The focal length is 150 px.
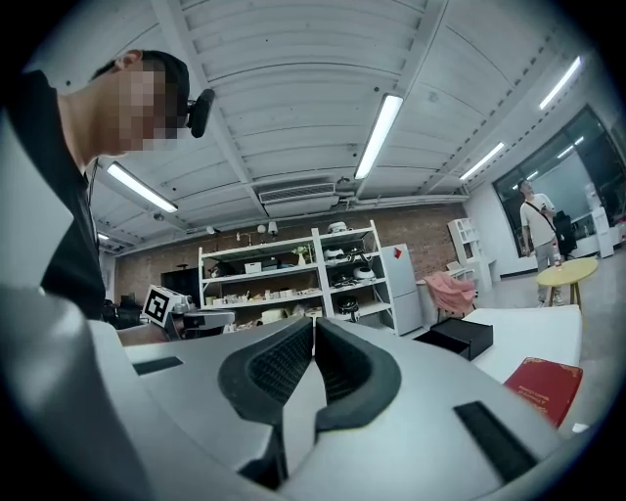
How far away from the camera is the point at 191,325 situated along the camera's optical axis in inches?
8.45

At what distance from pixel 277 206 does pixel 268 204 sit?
6.59 inches

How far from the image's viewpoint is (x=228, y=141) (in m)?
1.364

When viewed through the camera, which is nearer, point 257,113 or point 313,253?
point 257,113

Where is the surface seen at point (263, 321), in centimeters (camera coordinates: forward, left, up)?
(202.1, 76.6, -113.8)

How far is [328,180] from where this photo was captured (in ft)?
8.653

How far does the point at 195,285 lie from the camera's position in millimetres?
2373

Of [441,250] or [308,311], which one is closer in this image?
[308,311]

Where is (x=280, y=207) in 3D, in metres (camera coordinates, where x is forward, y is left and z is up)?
(2.690, 0.643, 0.714)

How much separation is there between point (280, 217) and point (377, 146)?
7.348 ft

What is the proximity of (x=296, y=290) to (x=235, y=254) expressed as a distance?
4.270ft

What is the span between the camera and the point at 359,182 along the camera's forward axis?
271.4 cm

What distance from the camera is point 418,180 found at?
9.796ft

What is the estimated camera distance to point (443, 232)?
325.9cm

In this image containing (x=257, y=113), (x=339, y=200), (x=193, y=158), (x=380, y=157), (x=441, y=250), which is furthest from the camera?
(x=441, y=250)

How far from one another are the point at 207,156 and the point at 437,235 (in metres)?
5.065

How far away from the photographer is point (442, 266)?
118.91 inches
